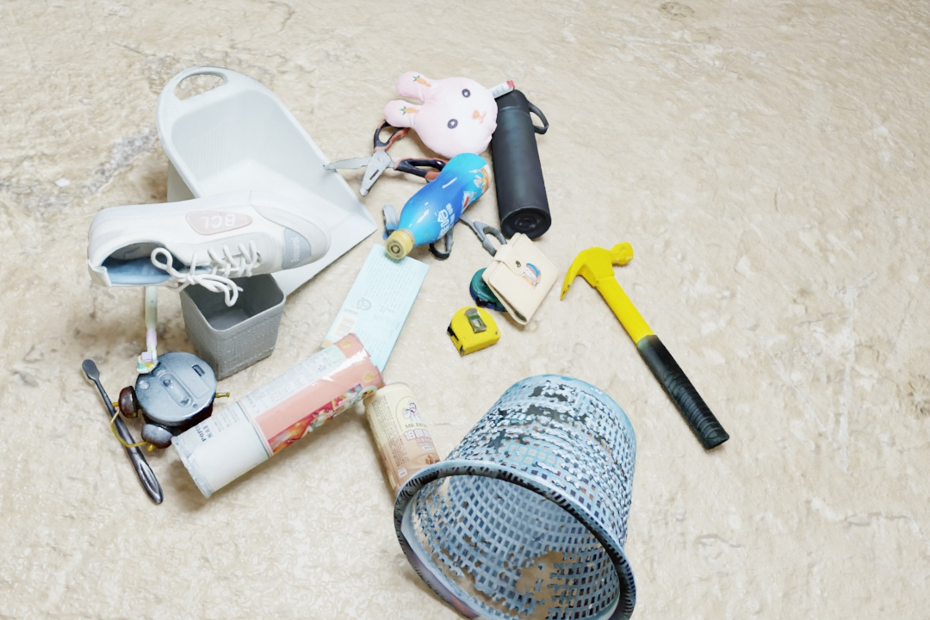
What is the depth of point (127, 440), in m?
0.821
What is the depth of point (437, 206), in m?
0.978
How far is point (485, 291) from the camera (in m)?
0.996
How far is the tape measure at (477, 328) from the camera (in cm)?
96.6
